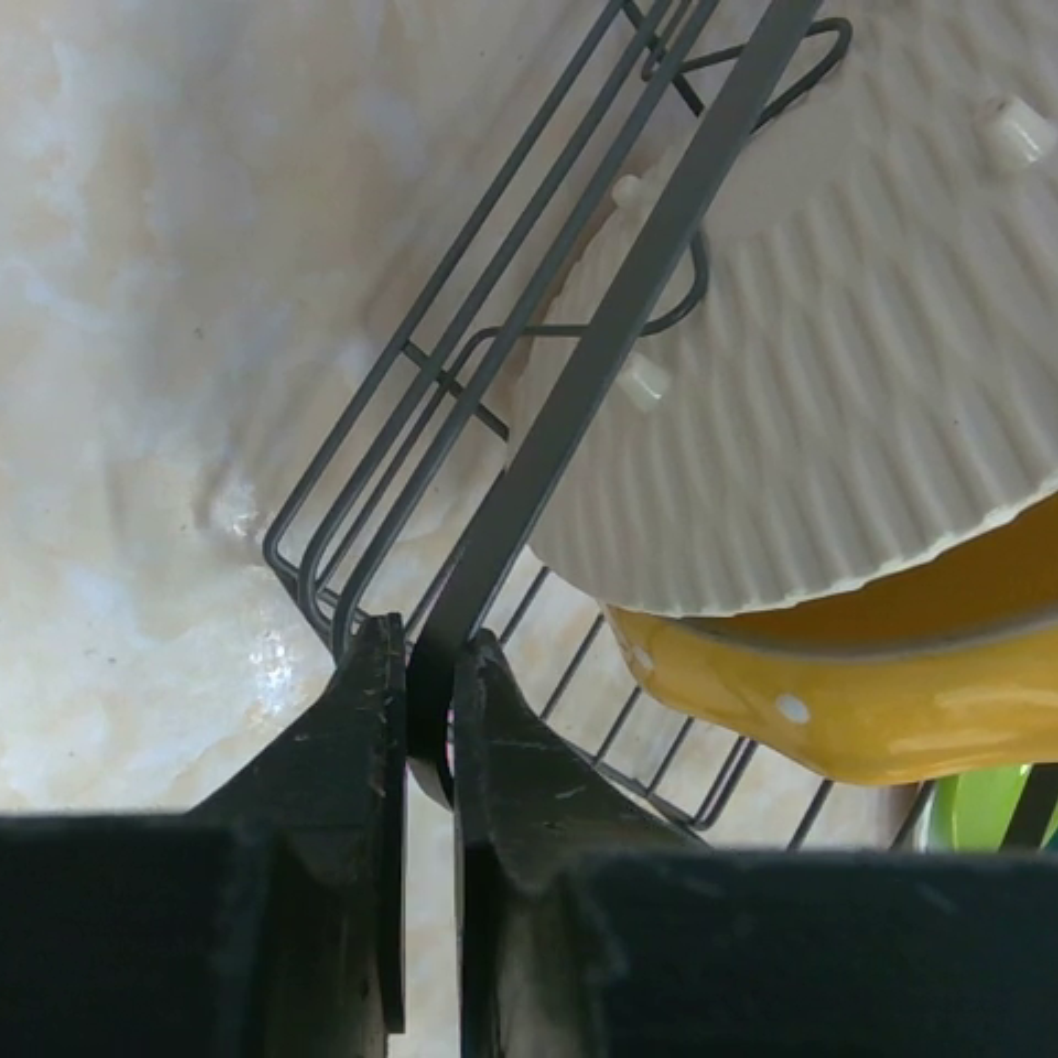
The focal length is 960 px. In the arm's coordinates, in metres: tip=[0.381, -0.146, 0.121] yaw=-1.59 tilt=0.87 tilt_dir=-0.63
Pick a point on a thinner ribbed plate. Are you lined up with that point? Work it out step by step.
Thinner ribbed plate: pixel (968, 314)
Where the gripper would land, going straight down: (193, 542)
Offset right in the picture ≈ 0.065 m
Offset up in the picture ≈ 0.052 m
Picture right, in the arm's axes = (cos(yaw), sin(yaw)) = (cos(-1.59), sin(-1.59)) = (-0.019, -1.000)
Picture up, in the arm's axes = (-sin(yaw), cos(yaw)) = (1.000, -0.019)
Move = offset right * picture right + offset up * picture up = 0.065 * (-0.019, -1.000) + 0.052 * (1.000, -0.019) = (0.051, -0.066) m
Target = tip + move = (0.381, -0.146) + (0.051, -0.066) = (0.432, -0.212) m
Length of the move = sqrt(0.051^2 + (-0.066)^2) = 0.083 m
Lined up (within 0.02 m)? 0.083 >= 0.02, so no
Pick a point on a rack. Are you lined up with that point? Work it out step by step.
Rack: pixel (657, 750)
Where the gripper would land, going straight down: (193, 542)
Offset right in the picture ≈ 0.175 m
Offset up in the picture ≈ -0.100 m
Picture right, in the arm's axes = (cos(yaw), sin(yaw)) = (cos(-1.59), sin(-1.59)) = (-0.019, -1.000)
Picture up, in the arm's axes = (-sin(yaw), cos(yaw)) = (1.000, -0.019)
Move = offset right * picture right + offset up * picture up = 0.175 * (-0.019, -1.000) + (-0.100) * (1.000, -0.019) = (-0.103, -0.173) m
Target = tip + move = (0.381, -0.146) + (-0.103, -0.173) = (0.278, -0.319) m
Length of the move = sqrt((-0.103)^2 + (-0.173)^2) = 0.201 m
Lined up (within 0.02 m)? 0.201 >= 0.02, so no
